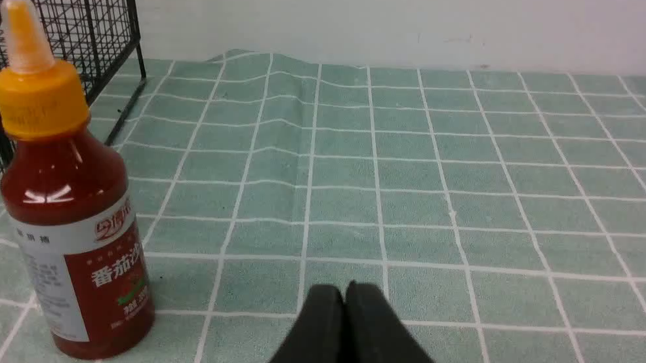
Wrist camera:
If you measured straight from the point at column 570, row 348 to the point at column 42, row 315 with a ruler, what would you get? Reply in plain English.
approx 28.1 cm

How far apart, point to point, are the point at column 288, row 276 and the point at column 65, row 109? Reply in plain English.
About 16.4 cm, straight-line.

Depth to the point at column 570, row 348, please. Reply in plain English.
It's about 31.7 cm away.

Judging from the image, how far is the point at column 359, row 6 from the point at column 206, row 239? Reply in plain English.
My estimate is 29.0 cm.

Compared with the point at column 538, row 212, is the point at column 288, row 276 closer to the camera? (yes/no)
yes

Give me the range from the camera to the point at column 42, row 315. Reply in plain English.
That's 32.0 cm.

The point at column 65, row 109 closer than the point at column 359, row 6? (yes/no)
yes

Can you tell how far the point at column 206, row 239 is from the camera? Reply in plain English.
Roughly 37.4 cm.

